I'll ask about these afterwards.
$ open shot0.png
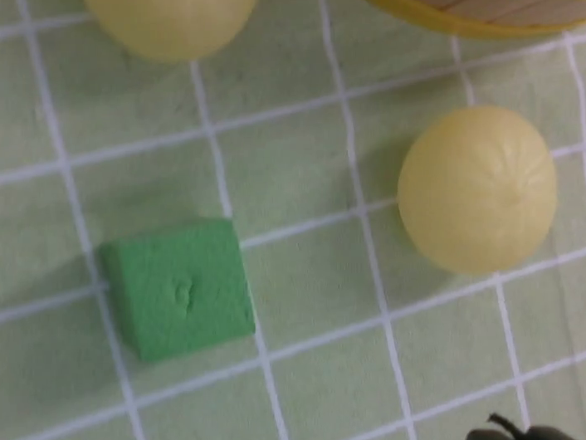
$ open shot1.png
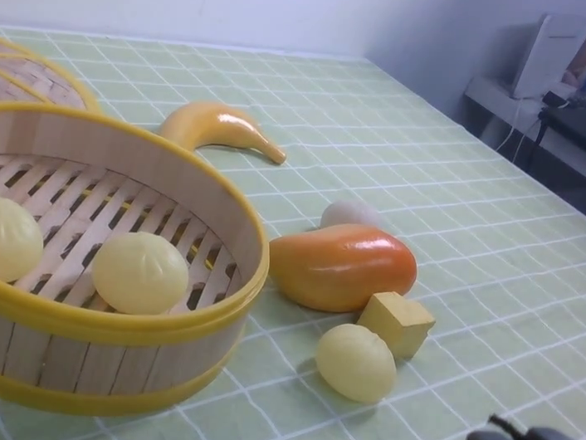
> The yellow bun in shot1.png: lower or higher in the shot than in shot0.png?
lower
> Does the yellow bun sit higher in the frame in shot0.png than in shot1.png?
yes
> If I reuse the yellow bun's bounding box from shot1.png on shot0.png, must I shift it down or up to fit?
up
